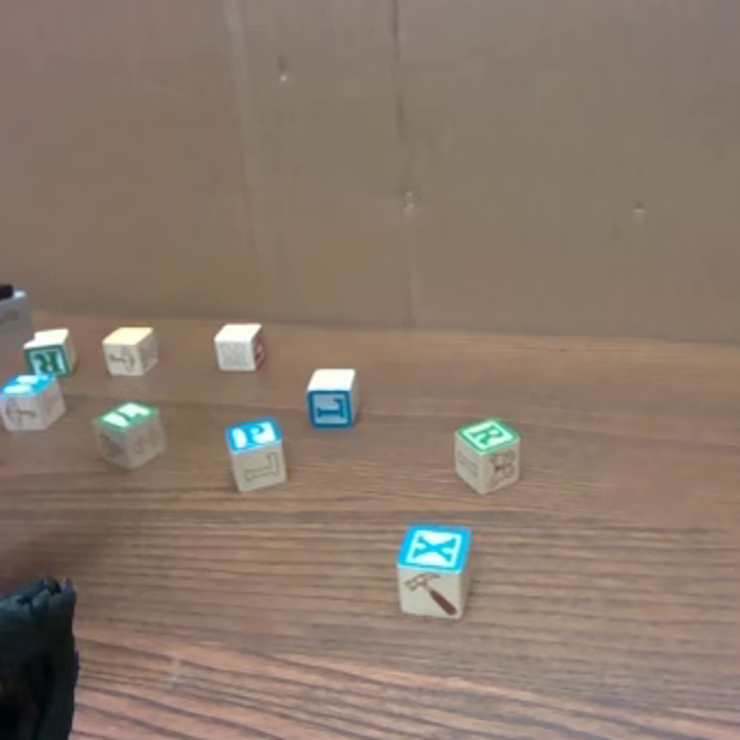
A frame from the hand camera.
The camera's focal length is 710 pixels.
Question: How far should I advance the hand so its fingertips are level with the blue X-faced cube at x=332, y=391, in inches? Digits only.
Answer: 14.1

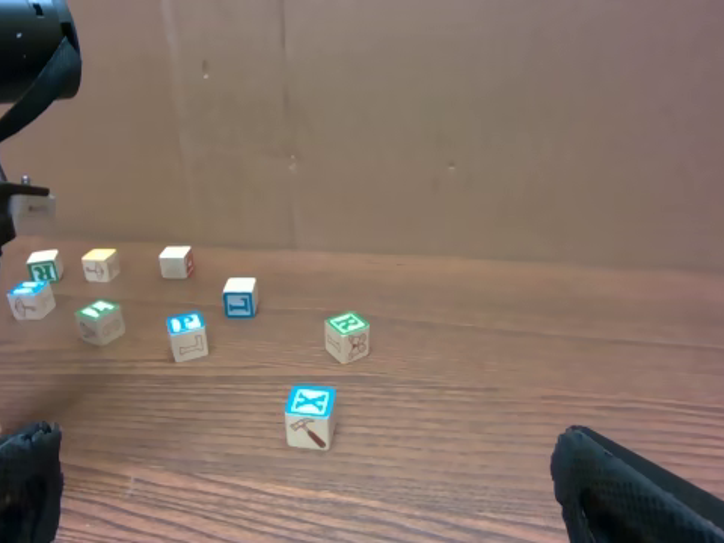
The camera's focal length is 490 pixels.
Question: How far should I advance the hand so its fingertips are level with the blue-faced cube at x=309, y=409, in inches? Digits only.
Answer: 7.3

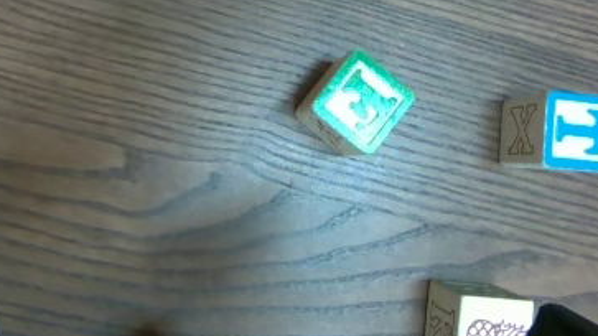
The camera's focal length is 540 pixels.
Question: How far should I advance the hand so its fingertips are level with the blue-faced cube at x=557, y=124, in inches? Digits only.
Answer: 4.8

